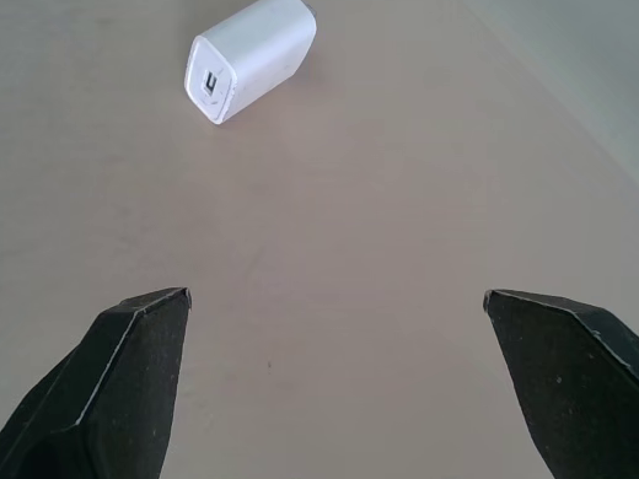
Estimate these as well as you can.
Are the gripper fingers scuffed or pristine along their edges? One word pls Scuffed
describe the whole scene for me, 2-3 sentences The camera looks down at a mostly bare, beige-grey surface. A white block-shaped charger with a USB port lies near the top, left of centre. Two dark gripper fingers stick in from the lower left and lower right, with a wide gap between them.
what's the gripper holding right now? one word Nothing
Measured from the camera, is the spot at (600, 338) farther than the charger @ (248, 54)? No
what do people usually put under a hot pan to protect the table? A trivet or heatproof mat
